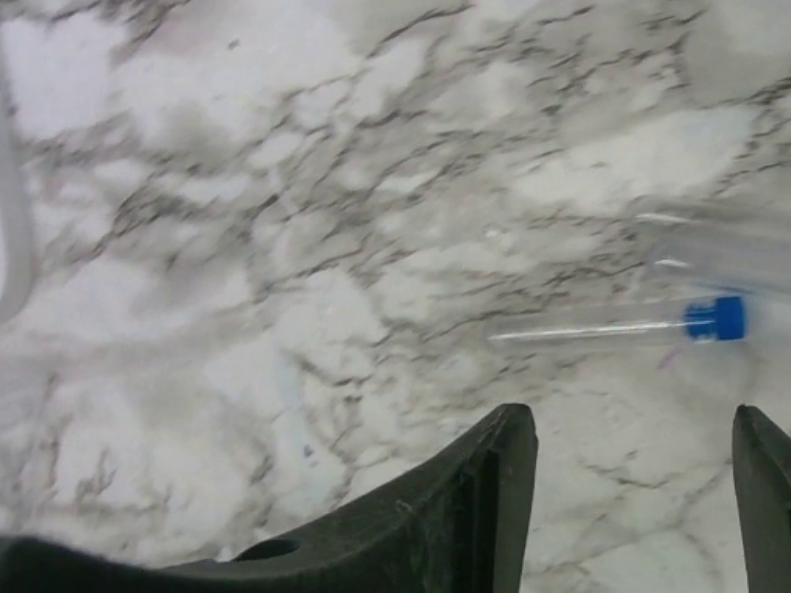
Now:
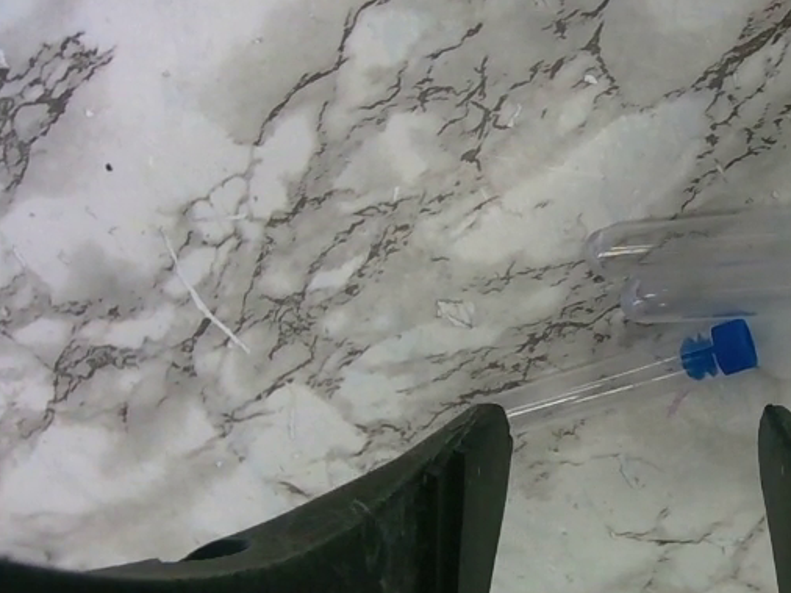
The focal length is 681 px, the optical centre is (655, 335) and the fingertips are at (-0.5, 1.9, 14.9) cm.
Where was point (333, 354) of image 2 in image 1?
[381, 250]
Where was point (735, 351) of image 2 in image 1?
[728, 323]
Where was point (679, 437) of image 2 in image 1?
[662, 390]
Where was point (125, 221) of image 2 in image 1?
[232, 93]
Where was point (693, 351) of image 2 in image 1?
[694, 316]
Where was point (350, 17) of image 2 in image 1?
out of view
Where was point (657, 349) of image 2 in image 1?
[664, 308]
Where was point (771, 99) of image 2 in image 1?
out of view
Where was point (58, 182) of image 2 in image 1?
[183, 46]
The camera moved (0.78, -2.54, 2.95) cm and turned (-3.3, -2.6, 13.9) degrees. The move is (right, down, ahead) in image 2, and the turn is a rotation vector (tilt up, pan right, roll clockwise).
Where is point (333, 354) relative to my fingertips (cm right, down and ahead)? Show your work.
Same point in image 1: (381, 250)
Lens distortion: small
Without the rotation = (381, 250) rotated by (3.3, 2.6, -13.9) degrees = (398, 276)
Shift in y = 276 - 354 = -78 px
Pixels from centre = 276 - 335 = -59 px
Depth = (focal length · move down - pixels from centre · move ahead) / shift = (681 · (-2.54) - (-59) · 2.95) / (-78) = (-1729.74 - (-174.05)) / (-78) = -1555.69 / (-78) = 19.9 cm
Right of the camera = (x - centre x) · depth / focal length = (333 - 655) · 19.9 / 681 = -9.4 cm
Down from the camera = (y - centre y) · depth / focal length = (354 - 335) · 19.9 / 681 = 0.6 cm
Offset = (right, down, depth) - fingertips = (-9.4, 0.6, 19.9) - (-0.5, 1.9, 14.9) = (-8.9, -1.3, 5.0) cm
Between the fingers? no
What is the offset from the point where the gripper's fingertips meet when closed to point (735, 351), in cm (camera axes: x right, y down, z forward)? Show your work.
Same point in image 1: (728, 323)
Lens distortion: small
Without the rotation = (728, 323) rotated by (3.3, 2.6, -13.9) degrees = (750, 263)
Shift in y = 263 - 351 = -88 px
Pixels from centre = 263 - 335 = -72 px
Depth = (focal length · move down - pixels from centre · move ahead) / shift = (681 · (-2.54) - (-72) · 2.95) / (-88) = (-1729.74 - (-212.4)) / (-88) = -1517.34 / (-88) = 17.2 cm
Right of the camera = (x - centre x) · depth / focal length = (735 - 655) · 17.2 / 681 = 2.0 cm
Down from the camera = (y - centre y) · depth / focal length = (351 - 335) · 17.2 / 681 = 0.4 cm
Offset = (right, down, depth) - fingertips = (2.0, 0.4, 17.2) - (-0.5, 1.9, 14.9) = (2.5, -1.5, 2.3) cm
Between the fingers? no
